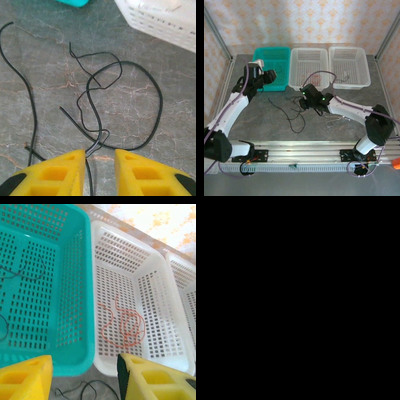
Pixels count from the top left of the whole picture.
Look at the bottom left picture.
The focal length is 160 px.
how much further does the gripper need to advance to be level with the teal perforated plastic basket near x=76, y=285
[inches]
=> 8.8
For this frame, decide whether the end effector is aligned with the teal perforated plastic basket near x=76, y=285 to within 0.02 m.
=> no
